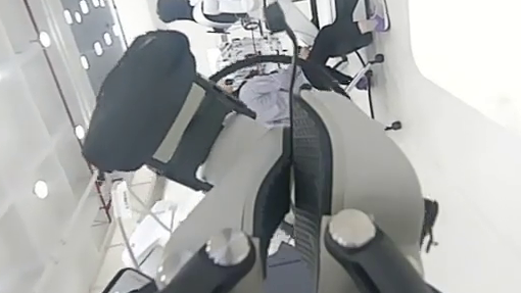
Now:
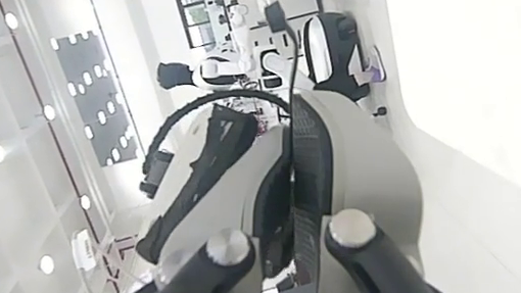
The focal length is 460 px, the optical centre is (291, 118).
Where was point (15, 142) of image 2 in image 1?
[10, 67]
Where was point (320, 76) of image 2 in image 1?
[323, 20]
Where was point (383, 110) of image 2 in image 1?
[382, 57]
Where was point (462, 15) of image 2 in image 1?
out of view
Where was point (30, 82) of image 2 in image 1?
[24, 6]
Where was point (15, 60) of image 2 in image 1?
out of view
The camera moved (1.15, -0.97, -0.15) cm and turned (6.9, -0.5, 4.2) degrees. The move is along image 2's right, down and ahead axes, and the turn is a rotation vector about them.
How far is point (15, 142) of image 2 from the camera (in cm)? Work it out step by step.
Match in image 1: (10, 67)
Lens distortion: small
Without the rotation = (10, 67) rotated by (-6.9, 0.5, -4.2) degrees = (15, 143)
Parallax in y = 143 - 142 = 1 px, too small to triangulate
Depth ≈ 660.7 cm
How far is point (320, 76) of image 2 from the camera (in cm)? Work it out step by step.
Match in image 1: (323, 20)
Lens distortion: small
Without the rotation = (323, 20) rotated by (-6.9, 0.5, -4.2) degrees = (321, 74)
Parallax in y = 74 - 76 = -2 px, too small to triangulate
Depth ≈ 300.8 cm
